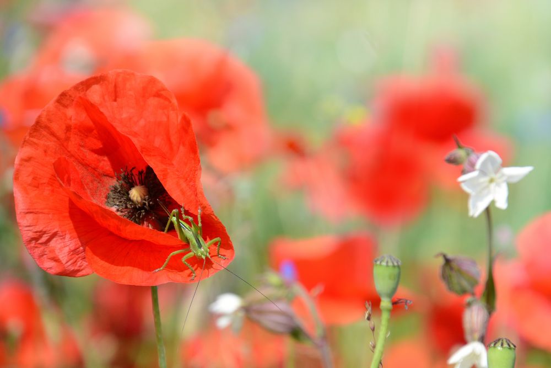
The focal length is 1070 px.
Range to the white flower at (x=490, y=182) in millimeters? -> 322 mm
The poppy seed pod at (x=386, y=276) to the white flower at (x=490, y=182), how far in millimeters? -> 46 mm
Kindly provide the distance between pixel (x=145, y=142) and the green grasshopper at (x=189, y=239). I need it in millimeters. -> 31 mm
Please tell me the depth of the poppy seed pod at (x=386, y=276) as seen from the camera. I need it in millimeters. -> 305 mm
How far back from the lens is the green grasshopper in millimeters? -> 311 mm
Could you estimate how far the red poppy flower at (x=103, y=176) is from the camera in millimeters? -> 338 mm
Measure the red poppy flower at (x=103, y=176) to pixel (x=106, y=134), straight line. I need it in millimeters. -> 15 mm
